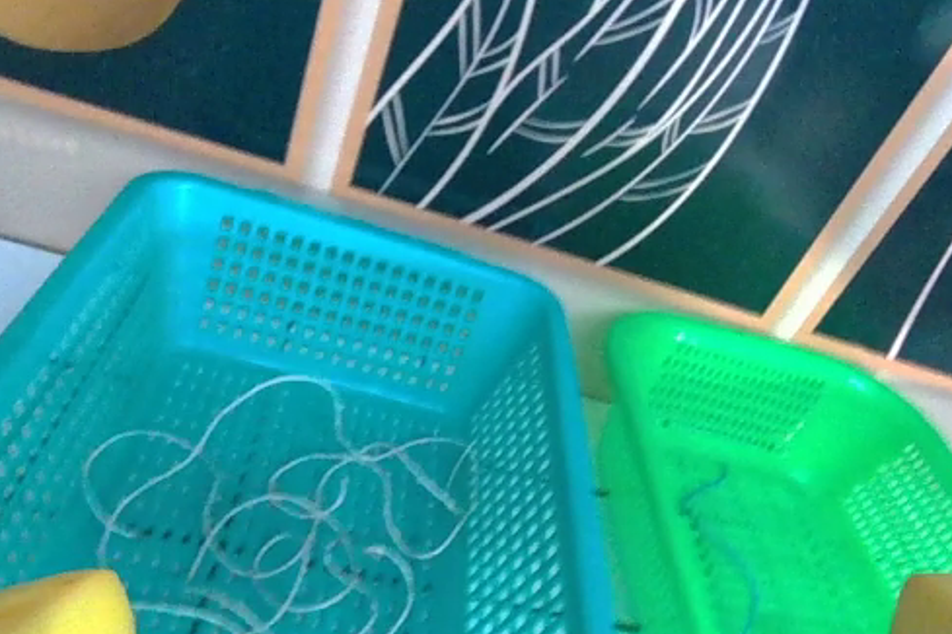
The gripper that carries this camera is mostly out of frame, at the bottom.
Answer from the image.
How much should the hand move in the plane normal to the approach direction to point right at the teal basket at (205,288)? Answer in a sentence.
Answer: Shift 18.3 centimeters to the left and 11.2 centimeters down.
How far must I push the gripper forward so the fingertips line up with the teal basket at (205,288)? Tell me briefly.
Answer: Something like 36.2 centimeters.
